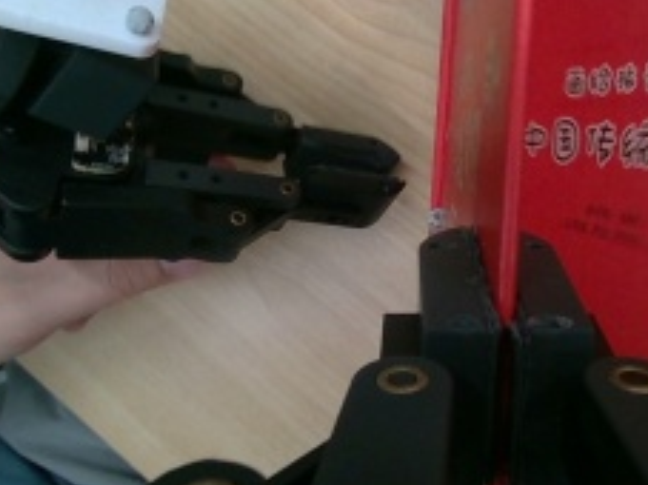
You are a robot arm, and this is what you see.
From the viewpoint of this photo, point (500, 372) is 8.0 centimeters away.
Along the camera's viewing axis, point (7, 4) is 13.4 centimeters out.
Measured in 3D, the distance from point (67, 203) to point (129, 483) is 22.9 centimeters.
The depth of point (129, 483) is 35.4 centimeters.
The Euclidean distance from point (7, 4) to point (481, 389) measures 12.0 centimeters.
